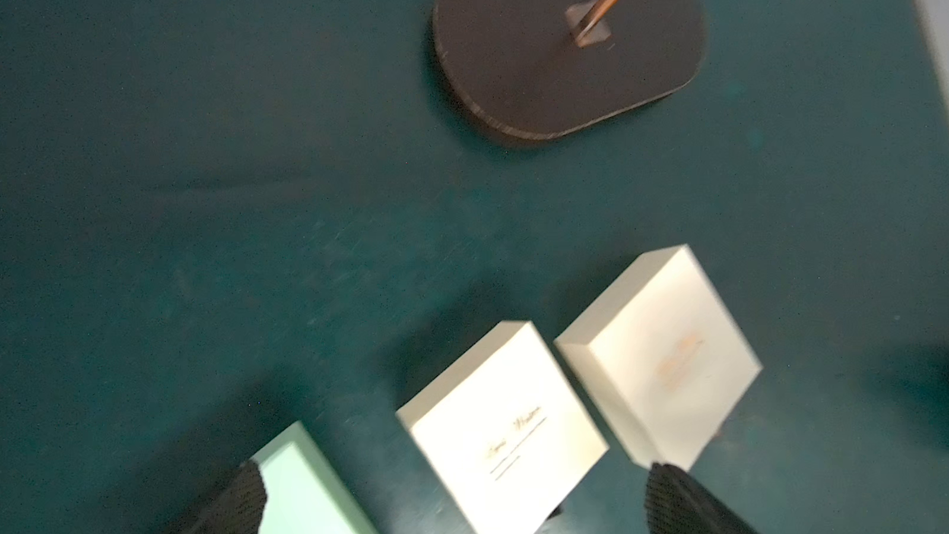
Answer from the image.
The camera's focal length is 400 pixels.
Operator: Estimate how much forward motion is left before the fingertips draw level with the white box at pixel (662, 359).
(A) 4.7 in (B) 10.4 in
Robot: A
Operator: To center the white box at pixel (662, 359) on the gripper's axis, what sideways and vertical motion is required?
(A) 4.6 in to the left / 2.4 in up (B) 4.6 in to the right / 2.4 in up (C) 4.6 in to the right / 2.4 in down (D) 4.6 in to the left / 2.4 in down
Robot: C
